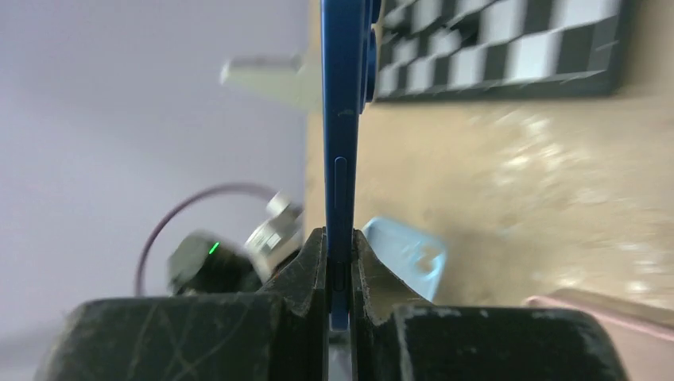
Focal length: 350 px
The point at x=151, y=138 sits 71.8 centimeters from the camera.
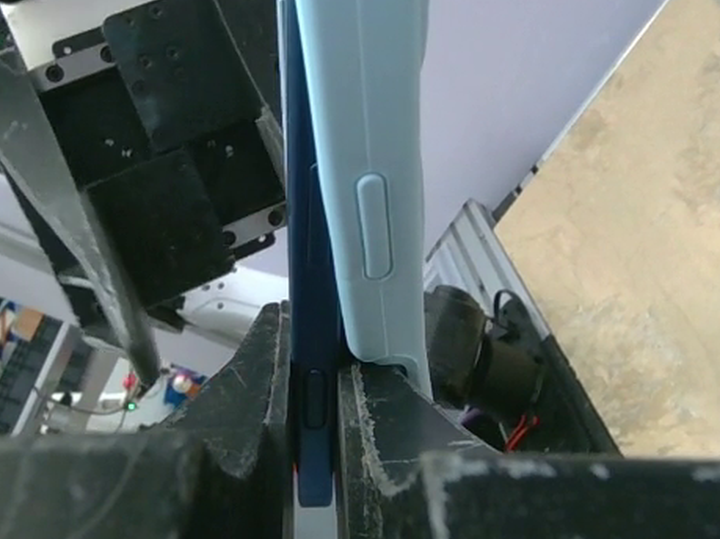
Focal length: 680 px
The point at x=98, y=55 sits 22.5 centimeters from the camera.
